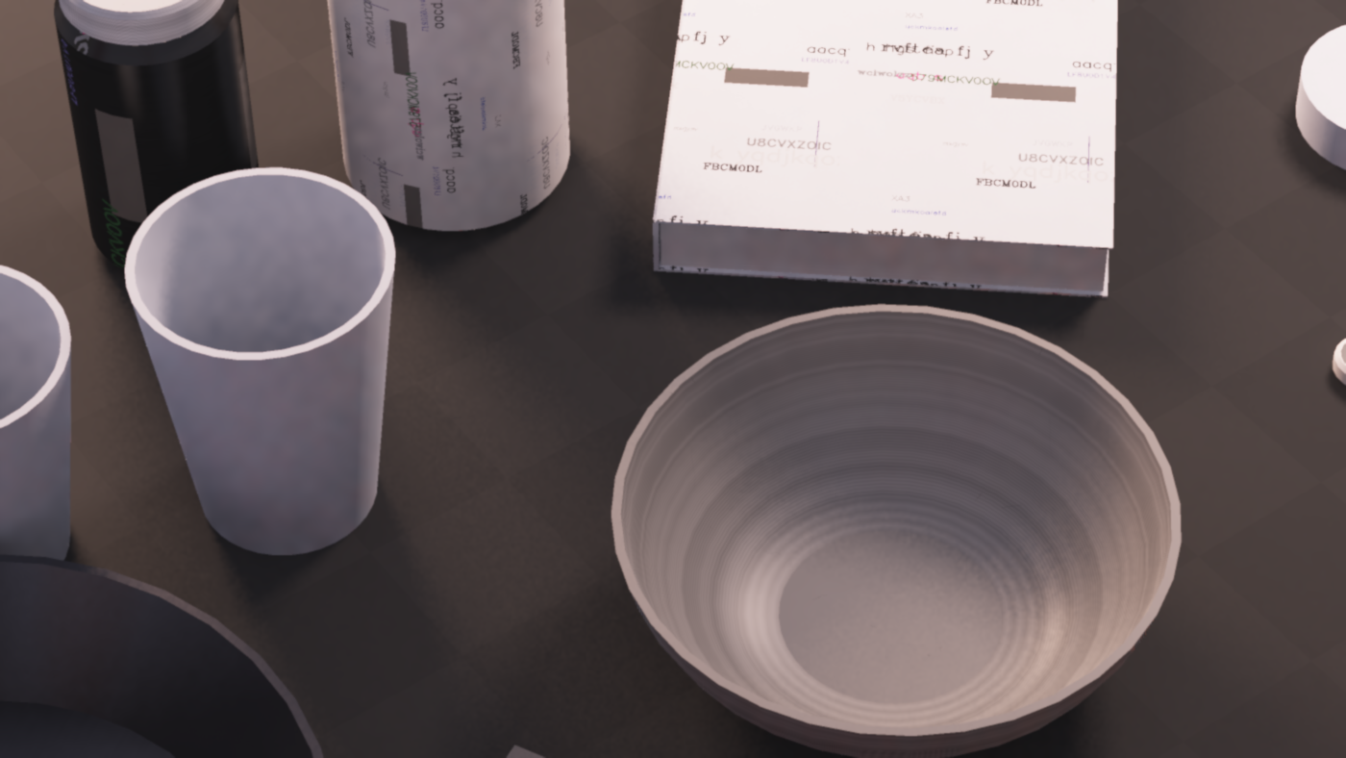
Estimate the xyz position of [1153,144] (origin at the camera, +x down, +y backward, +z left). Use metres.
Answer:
(-0.086, -1.390, -0.177)

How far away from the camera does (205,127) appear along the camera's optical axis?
4.246 ft

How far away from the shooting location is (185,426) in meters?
1.219

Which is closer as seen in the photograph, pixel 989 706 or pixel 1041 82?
pixel 989 706

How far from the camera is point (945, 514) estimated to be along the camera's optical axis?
126.1 cm

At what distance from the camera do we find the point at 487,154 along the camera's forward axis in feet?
4.364

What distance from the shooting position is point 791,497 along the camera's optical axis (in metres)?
1.261

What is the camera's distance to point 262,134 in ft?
4.588

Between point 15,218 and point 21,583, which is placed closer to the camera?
point 21,583

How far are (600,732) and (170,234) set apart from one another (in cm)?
21.3

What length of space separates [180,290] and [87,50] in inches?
3.71

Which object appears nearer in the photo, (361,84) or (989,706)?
(989,706)

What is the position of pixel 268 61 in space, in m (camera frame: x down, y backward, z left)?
(-0.120, -1.426, 0.153)

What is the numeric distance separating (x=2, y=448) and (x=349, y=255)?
5.24 inches

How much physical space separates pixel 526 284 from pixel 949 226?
0.152 metres

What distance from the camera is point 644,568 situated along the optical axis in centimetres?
120.5

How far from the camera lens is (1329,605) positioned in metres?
1.241
